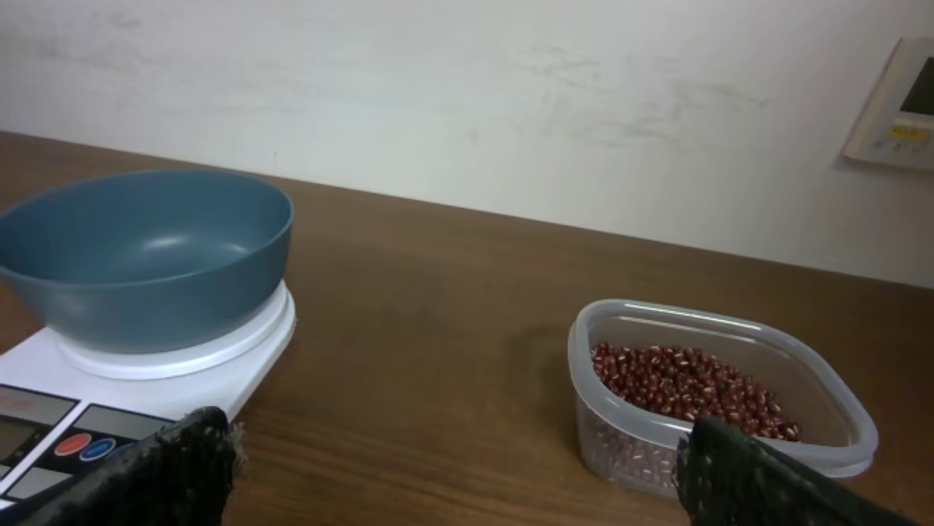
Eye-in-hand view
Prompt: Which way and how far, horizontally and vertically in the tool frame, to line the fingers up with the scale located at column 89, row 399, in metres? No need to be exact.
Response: 0.22 m left, then 0.11 m down

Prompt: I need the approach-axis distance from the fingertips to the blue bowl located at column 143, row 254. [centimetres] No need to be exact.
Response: 26 cm

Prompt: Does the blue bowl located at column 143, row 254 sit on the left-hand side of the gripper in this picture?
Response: yes

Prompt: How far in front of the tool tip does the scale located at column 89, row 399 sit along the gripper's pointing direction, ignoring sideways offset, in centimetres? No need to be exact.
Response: 14 cm

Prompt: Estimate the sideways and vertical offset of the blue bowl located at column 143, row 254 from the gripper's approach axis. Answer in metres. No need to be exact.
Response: 0.25 m left, then 0.08 m down

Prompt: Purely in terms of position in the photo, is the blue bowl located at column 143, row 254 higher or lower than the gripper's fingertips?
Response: higher

